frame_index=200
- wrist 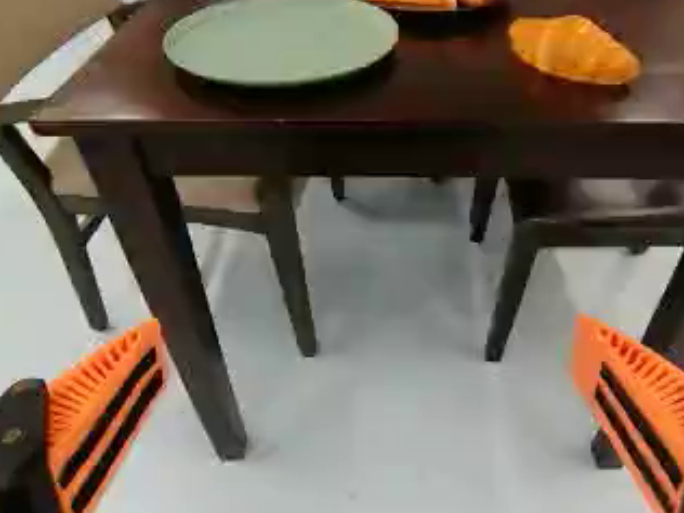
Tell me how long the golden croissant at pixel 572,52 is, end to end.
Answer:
It's 113 mm long.
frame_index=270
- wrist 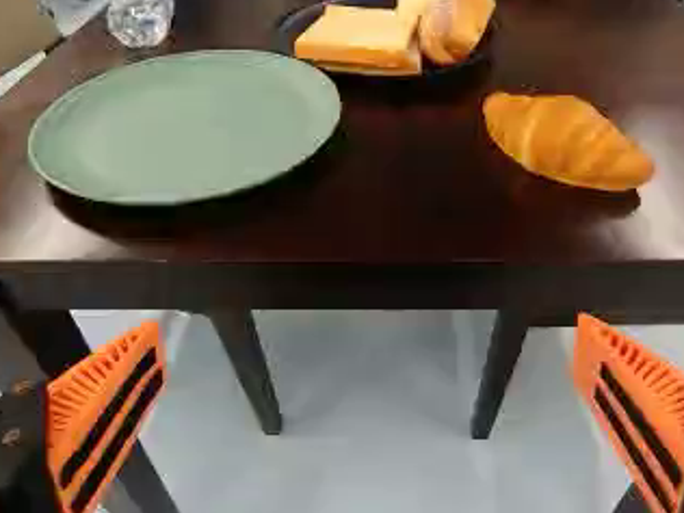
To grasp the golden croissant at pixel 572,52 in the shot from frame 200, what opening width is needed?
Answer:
I'd say 65 mm.
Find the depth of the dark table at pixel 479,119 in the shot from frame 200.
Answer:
The dark table at pixel 479,119 in the shot from frame 200 sits about 454 mm away.
